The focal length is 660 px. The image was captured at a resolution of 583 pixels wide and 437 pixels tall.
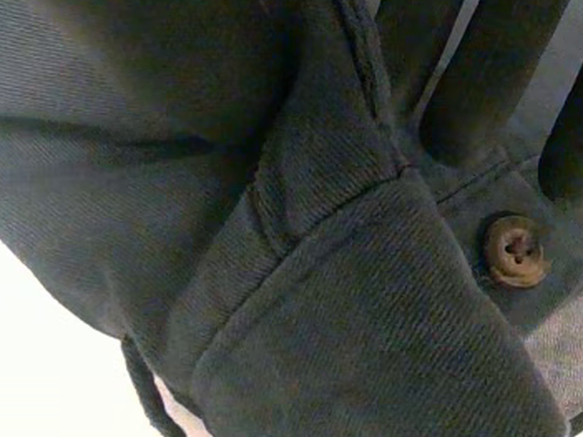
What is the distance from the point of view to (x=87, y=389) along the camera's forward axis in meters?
0.170

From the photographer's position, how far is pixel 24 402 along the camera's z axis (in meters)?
0.169

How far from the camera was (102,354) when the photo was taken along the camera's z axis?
17.2 centimetres

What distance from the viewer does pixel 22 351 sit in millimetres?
172

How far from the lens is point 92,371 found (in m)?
0.171
